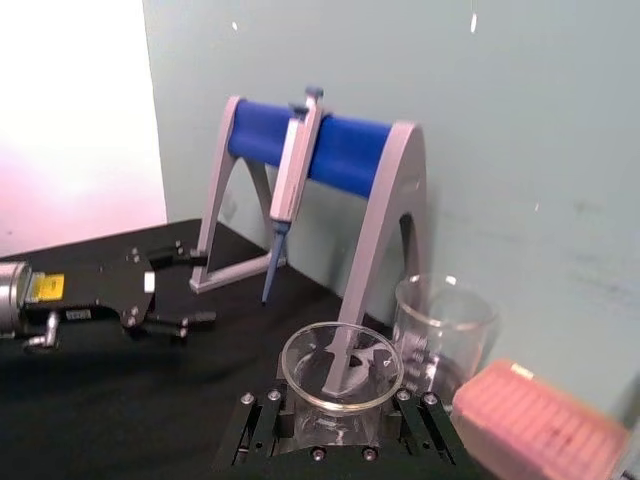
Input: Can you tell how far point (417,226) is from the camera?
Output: roughly 15.4 inches
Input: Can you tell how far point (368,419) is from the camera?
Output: roughly 5.4 inches
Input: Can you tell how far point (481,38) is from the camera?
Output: roughly 14.2 inches
